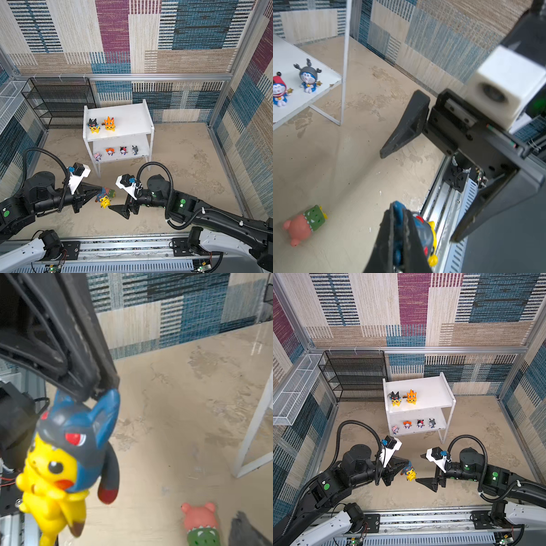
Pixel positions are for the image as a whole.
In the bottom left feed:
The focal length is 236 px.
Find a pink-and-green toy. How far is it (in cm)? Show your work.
Position in the image: (202, 531)
Edge pixels: (186, 534), (218, 530)
Size in pixels = sqrt((218 - 186)^2 + (534 - 530)^2) = 32 px
Real size: about 4.0 cm
Depth = focal length * real size / size in pixels = 236 * 4.0 / 32 = 29.5 cm
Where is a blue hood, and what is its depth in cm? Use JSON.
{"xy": [86, 454], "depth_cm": 9.5}
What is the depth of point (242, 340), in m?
0.666
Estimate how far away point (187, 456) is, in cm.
42.0
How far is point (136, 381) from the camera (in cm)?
58.2
